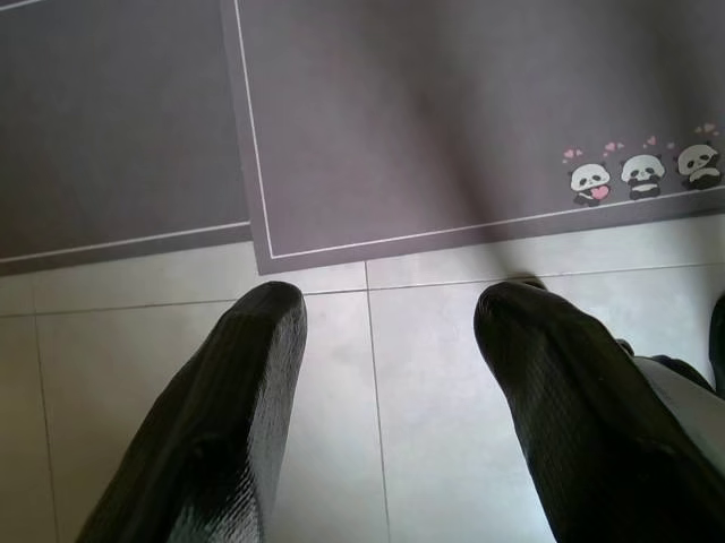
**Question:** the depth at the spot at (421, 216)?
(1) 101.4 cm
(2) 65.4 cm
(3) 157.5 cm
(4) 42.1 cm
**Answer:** 2

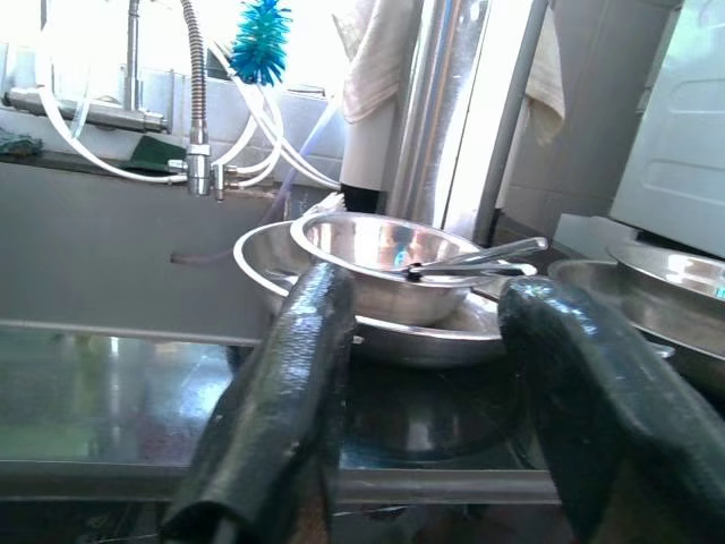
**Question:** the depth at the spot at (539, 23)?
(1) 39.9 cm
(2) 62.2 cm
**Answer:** 1

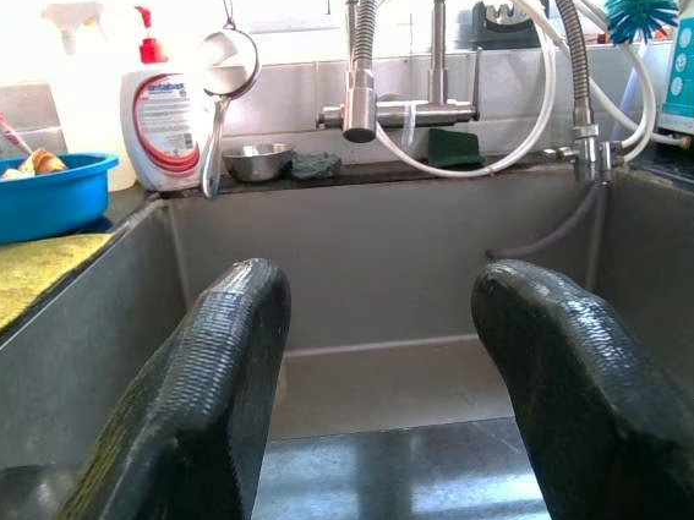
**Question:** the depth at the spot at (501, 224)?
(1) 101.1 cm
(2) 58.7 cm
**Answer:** 2

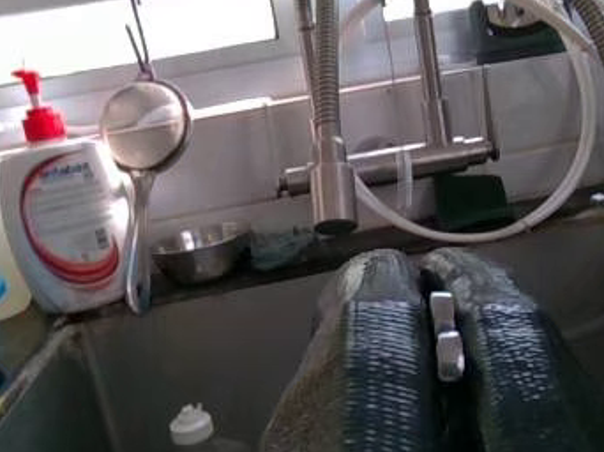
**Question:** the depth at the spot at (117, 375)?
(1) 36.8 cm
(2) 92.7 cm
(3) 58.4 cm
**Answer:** 3

